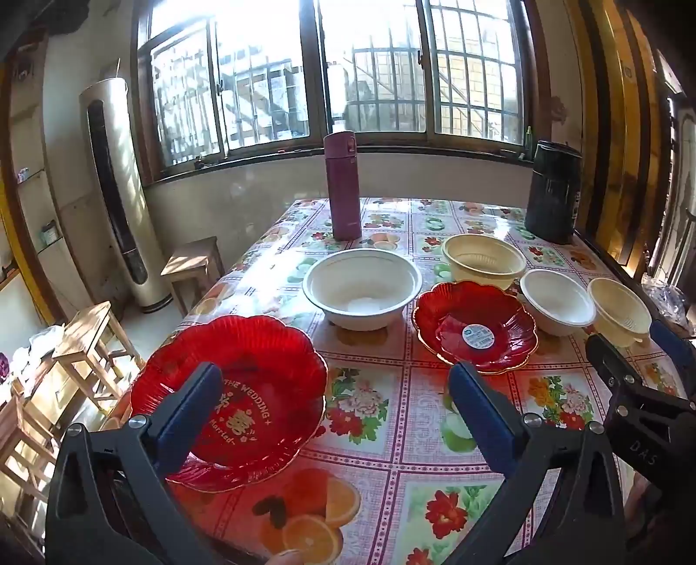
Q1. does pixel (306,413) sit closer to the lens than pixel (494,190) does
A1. Yes.

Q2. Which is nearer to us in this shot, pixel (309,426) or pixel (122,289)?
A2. pixel (309,426)

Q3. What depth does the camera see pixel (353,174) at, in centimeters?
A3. 50

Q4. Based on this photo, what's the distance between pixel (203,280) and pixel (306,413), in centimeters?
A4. 118

